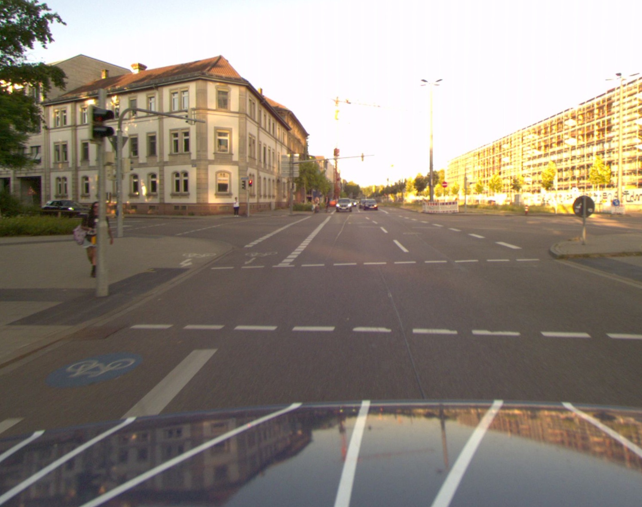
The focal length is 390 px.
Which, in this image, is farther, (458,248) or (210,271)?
(458,248)

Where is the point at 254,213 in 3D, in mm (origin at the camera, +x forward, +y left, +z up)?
(38502, 6221, 4001)

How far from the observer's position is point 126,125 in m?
39.5

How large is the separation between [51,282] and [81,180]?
136ft

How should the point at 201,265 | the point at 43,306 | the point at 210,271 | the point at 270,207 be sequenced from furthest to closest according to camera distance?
the point at 270,207 > the point at 201,265 > the point at 210,271 > the point at 43,306

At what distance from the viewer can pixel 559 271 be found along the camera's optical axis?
26.0 feet

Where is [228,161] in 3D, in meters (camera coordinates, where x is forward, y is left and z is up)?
(35.69, 8.18, 8.40)

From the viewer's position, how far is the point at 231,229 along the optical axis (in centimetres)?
2084

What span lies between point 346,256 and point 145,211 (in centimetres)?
3487

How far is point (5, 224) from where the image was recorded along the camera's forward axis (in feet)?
55.4

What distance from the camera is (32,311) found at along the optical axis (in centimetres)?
675

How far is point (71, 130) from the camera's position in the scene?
4372cm

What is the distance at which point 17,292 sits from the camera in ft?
26.2

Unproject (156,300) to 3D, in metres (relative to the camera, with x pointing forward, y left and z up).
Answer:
(7.45, 2.85, -0.78)

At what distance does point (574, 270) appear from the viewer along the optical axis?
7.86m

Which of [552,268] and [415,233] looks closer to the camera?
[552,268]

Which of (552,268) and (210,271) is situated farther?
(210,271)

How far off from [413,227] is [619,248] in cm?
1059

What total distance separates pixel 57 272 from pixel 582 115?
8861 centimetres

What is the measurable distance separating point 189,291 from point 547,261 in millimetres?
8087

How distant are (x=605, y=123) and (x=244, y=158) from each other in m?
68.7

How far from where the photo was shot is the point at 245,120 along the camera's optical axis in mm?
35681

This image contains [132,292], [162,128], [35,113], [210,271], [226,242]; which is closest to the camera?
[132,292]
